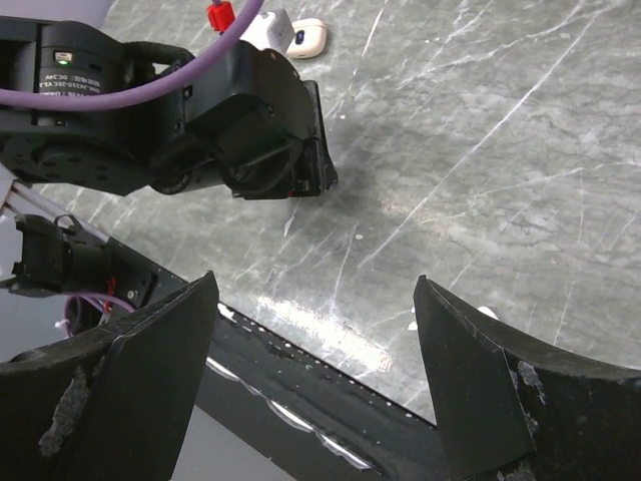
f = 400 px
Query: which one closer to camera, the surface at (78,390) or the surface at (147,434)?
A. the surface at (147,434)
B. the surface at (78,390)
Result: B. the surface at (78,390)
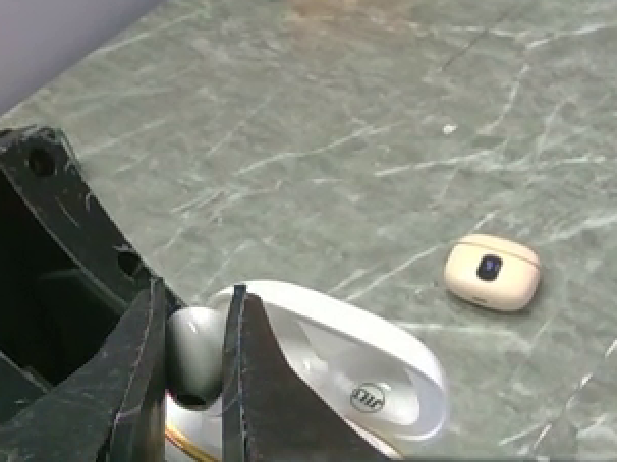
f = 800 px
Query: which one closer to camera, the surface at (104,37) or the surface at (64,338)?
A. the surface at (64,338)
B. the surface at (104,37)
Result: A. the surface at (64,338)
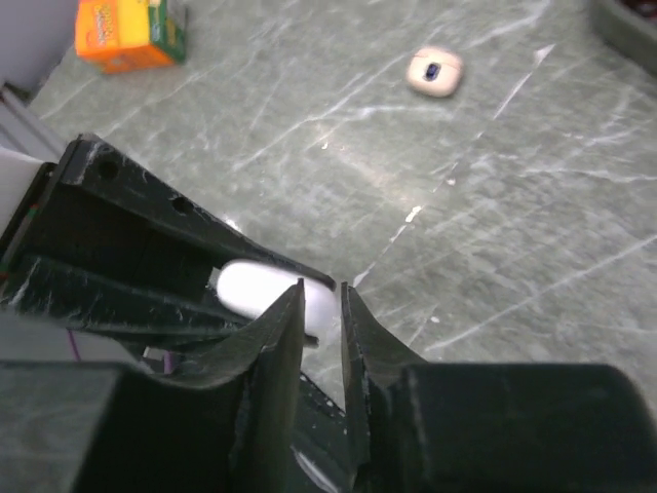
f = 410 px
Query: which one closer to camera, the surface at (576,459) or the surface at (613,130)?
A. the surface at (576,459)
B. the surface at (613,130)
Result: A. the surface at (576,459)
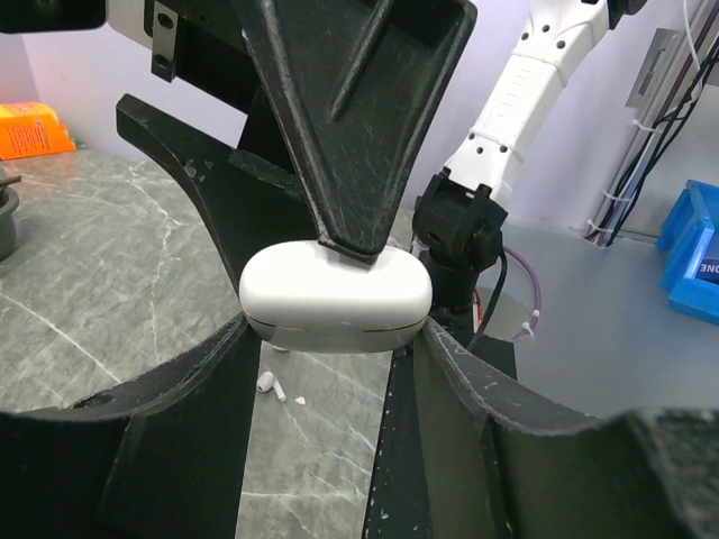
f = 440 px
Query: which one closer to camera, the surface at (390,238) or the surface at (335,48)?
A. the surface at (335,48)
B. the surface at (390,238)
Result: A. the surface at (335,48)
